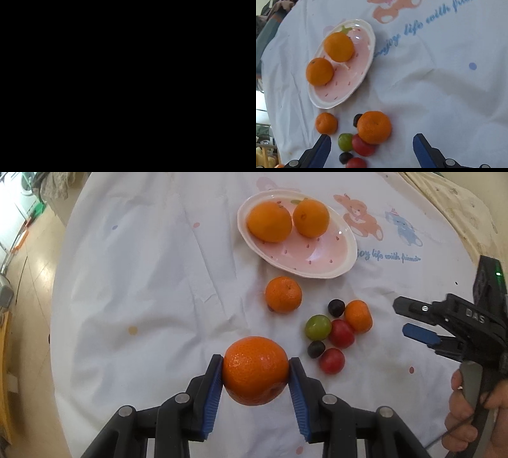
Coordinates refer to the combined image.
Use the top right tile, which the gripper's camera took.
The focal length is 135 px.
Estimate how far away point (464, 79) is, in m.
0.128
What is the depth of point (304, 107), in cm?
31.3
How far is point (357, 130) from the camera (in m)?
0.216
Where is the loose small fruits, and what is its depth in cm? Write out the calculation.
Pixel: (355, 150)
Opposite edges: (351, 140), (373, 154)
Size in the image = sqrt((373 - 351)^2 + (154 - 140)^2) = 26 px
Real size: about 3.7 cm
Depth = focal length * real size / size in the image = 135 * 3.7 / 26 = 19.2 cm
